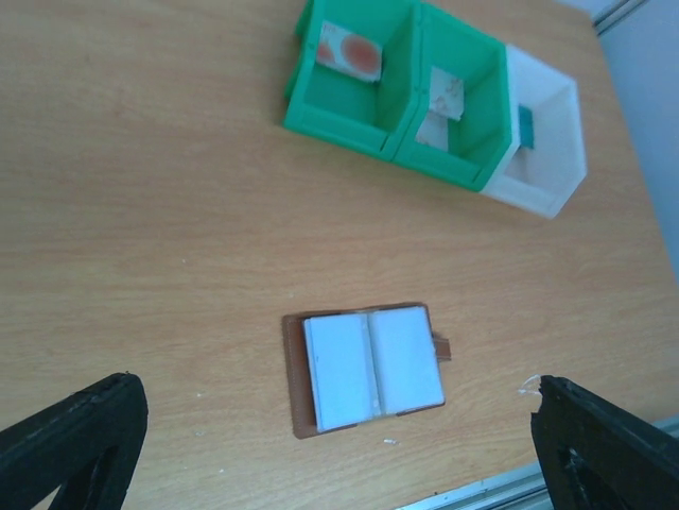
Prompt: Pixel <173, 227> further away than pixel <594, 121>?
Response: No.

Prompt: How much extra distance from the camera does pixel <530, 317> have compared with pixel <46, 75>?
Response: 6.1 in.

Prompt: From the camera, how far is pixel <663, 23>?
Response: 28.1 in.

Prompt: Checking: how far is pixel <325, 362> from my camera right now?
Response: 14.6 in.

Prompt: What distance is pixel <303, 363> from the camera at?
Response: 14.5 in.

